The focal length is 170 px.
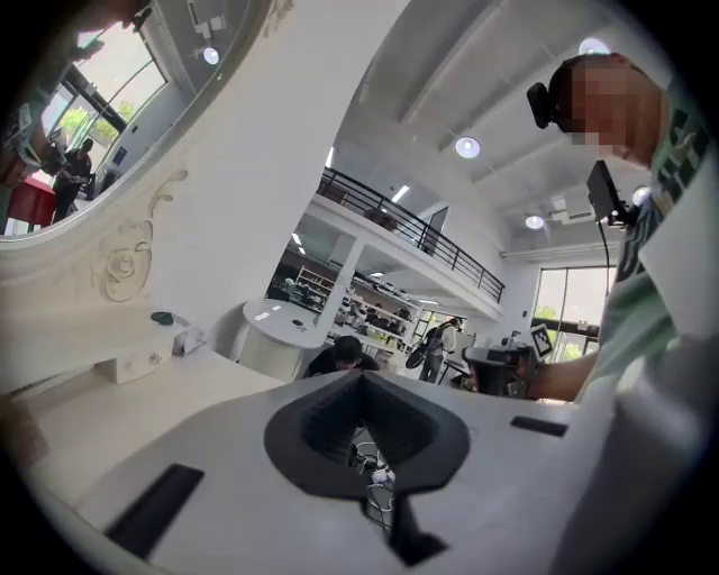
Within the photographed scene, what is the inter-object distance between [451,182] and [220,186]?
6291 mm

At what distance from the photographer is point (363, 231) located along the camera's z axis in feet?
12.10

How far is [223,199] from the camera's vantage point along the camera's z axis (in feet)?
1.36

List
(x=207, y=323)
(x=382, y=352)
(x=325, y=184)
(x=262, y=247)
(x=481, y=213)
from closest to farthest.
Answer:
(x=207, y=323), (x=262, y=247), (x=325, y=184), (x=382, y=352), (x=481, y=213)

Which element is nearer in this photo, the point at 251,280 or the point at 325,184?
the point at 251,280

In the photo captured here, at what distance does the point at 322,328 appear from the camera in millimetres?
3582

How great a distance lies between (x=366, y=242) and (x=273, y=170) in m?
3.20

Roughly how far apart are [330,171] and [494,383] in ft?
15.20

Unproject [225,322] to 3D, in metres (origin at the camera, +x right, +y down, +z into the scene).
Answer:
(-0.792, 0.202, 0.856)

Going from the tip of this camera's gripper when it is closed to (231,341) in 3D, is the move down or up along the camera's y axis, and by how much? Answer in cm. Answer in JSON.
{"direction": "down", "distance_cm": 34.7}

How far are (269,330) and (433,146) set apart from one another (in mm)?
6307

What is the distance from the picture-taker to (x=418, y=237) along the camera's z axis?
4428 millimetres

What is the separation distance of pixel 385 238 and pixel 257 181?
136.49 inches

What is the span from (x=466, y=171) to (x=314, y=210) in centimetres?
493.4

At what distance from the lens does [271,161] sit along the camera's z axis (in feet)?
1.84

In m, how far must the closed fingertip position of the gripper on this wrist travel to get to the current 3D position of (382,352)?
4.50

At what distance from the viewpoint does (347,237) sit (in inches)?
158.25

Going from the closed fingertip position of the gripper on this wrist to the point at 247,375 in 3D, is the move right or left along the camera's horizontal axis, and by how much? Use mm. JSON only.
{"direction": "left", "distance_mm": 324}

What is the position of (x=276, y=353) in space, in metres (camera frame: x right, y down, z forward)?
(-0.456, 0.363, 0.874)

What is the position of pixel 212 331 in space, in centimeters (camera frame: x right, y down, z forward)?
(-76.1, 22.5, 72.0)

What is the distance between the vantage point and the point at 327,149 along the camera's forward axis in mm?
1191

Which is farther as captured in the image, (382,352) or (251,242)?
(382,352)

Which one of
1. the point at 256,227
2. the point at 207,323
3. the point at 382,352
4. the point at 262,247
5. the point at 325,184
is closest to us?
the point at 207,323

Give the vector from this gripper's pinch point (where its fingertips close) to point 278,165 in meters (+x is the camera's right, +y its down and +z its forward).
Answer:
(-0.372, -0.622, 0.525)

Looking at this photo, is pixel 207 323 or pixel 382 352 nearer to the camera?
pixel 207 323

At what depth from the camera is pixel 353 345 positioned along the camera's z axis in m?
1.06

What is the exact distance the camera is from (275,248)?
4.332 ft
